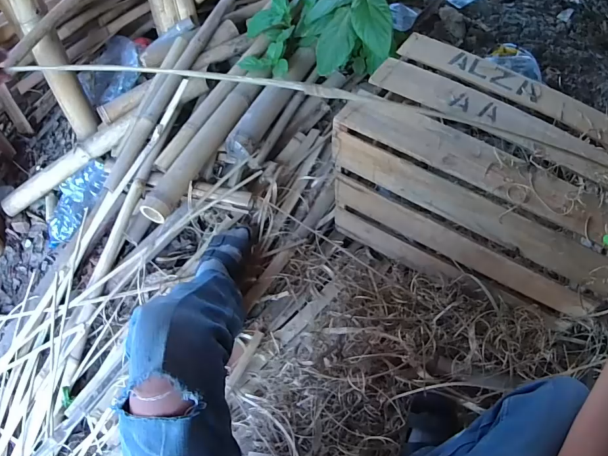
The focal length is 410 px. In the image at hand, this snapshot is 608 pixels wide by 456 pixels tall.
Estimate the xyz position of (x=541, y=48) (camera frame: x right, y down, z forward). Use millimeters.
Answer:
(995, -696, 1337)

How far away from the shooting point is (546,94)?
2.271ft

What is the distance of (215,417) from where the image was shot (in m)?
0.42

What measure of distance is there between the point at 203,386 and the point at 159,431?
0.07 meters

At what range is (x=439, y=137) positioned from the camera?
2.121ft

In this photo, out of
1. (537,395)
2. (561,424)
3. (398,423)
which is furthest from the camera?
(398,423)

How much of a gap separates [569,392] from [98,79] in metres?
1.70

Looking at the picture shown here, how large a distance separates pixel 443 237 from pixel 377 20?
64.5cm

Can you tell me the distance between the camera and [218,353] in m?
0.46

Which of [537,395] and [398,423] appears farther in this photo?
[398,423]

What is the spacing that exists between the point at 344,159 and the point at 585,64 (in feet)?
4.42

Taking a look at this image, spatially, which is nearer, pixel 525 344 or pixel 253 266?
pixel 525 344

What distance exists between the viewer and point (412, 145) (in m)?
0.64

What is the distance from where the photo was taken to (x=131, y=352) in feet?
1.37

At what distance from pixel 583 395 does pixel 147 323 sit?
0.51m

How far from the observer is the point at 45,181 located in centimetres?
111.9

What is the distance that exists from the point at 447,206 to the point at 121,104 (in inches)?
39.86

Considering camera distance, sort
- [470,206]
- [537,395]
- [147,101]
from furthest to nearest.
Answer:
[147,101] > [470,206] > [537,395]

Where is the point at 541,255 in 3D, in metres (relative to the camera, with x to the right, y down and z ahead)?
(0.401, 0.063, 0.602)

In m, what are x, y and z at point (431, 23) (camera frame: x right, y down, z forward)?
(0.545, -0.834, 1.465)

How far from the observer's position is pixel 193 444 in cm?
38.3

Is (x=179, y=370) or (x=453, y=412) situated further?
(x=453, y=412)

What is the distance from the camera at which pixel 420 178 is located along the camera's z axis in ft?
2.17
